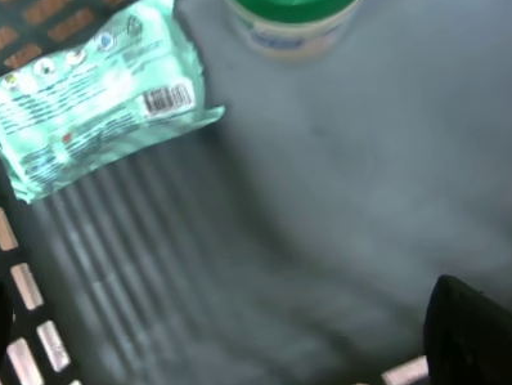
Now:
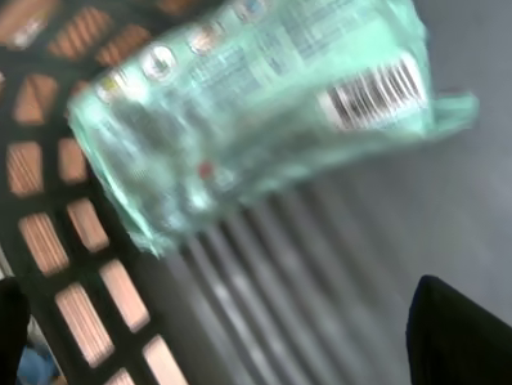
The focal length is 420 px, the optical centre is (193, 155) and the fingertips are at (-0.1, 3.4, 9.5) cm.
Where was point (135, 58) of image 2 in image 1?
[30, 64]
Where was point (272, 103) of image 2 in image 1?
[111, 100]
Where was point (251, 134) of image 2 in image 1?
[97, 117]
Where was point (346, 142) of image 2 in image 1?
[151, 126]
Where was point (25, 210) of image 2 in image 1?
out of view
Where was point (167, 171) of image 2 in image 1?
[42, 138]
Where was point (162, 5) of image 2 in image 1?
[52, 35]
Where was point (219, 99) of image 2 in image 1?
[80, 94]
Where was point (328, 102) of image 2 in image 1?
[142, 101]
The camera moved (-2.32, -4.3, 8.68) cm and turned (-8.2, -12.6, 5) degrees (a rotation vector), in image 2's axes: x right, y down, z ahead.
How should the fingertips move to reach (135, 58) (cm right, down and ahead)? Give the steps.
In image 1: (30, 64)
Lens distortion: small
With the camera's turn undone = (30, 64) rotated by (8.2, 12.6, -5) degrees = (116, 17)
Disparity in y = 17 - 58 = -41 px
Pixels from centre = 17 - 155 = -138 px
Depth = (focal length · move down - pixels from centre · move ahead) / disparity = (420 · (-4.3) - (-138) · 8.68) / (-41) = (-1806 - (-1197.84)) / (-41) = -608.16 / (-41) = 14.8 cm
Right of the camera = (x - centre x) · depth / focal length = (135 - 193) · 14.8 / 420 = -2.0 cm
Down from the camera = (y - centre y) · depth / focal length = (58 - 155) · 14.8 / 420 = -3.4 cm
From the fingertips = (right, down, depth) - fingertips = (-2.0, -3.4, 14.8) - (-0.1, 3.4, 9.5) = (-1.9, -6.8, 5.3) cm
Would the fingertips close on that exact spot? no
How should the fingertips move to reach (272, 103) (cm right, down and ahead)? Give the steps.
In image 1: (111, 100)
Lens distortion: small
With the camera's turn undone = (111, 100) rotated by (8.2, 12.6, -5) degrees = (196, 42)
Disparity in x = 196 - 272 = -76 px
Pixels from centre = 196 - 193 = 3 px
Depth = (focal length · move right - pixels from centre · move ahead) / disparity = (420 · (-2.32) - 3 · 8.68) / (-76) = (-974.4 - 26.04) / (-76) = -1000.44 / (-76) = 13.2 cm
Right of the camera = (x - centre x) · depth / focal length = (272 - 193) · 13.2 / 420 = 2.5 cm
Down from the camera = (y - centre y) · depth / focal length = (103 - 155) · 13.2 / 420 = -1.6 cm
From the fingertips = (right, down, depth) - fingertips = (2.5, -1.6, 13.2) - (-0.1, 3.4, 9.5) = (2.6, -5.0, 3.7) cm
Would the fingertips close on that exact spot? no
